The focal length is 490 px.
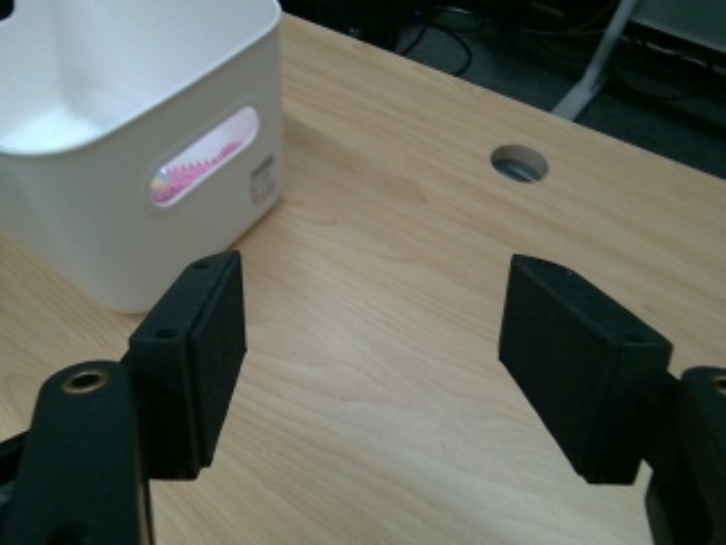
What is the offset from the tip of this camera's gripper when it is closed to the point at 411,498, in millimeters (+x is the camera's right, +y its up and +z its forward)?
(24, -116, 156)

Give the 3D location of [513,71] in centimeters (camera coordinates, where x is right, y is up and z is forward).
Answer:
(51.1, 68.5, 170.9)

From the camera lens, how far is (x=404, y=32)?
181.7cm

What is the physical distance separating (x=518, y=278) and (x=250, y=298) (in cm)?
26.0

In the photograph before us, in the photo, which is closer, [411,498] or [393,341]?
[411,498]

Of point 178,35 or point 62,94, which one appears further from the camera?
point 62,94

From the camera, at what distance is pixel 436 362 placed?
0.318 meters

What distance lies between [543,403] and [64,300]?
33.2 centimetres

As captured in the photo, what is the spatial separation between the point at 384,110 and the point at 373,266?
186mm

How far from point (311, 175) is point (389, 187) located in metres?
0.065

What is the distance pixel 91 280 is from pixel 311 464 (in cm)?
16.5

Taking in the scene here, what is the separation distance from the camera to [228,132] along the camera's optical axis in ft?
1.285

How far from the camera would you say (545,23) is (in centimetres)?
184.8

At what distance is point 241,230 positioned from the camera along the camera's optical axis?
0.352 meters

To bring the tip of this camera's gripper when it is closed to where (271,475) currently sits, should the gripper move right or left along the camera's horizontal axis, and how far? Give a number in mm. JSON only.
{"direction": "left", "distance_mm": 53}

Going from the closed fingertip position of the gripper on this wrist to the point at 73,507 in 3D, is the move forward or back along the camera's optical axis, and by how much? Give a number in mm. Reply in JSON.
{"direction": "back", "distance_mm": 66}

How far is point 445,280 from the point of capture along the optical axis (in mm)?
357

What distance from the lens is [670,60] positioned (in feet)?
5.974

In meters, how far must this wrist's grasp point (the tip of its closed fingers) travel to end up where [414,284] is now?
0.242

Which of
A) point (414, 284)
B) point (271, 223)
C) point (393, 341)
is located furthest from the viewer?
point (271, 223)

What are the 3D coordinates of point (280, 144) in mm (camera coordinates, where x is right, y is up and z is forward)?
(-57, 87, 332)

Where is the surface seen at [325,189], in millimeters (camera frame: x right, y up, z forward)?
(-31, 68, 402)

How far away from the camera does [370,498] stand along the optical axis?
0.874 ft

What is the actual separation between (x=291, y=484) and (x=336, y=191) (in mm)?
227

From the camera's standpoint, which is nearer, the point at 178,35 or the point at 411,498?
the point at 411,498

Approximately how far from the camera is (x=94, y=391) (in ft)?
0.207

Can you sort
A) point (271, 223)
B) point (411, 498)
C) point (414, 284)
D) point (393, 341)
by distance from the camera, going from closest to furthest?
1. point (411, 498)
2. point (393, 341)
3. point (414, 284)
4. point (271, 223)
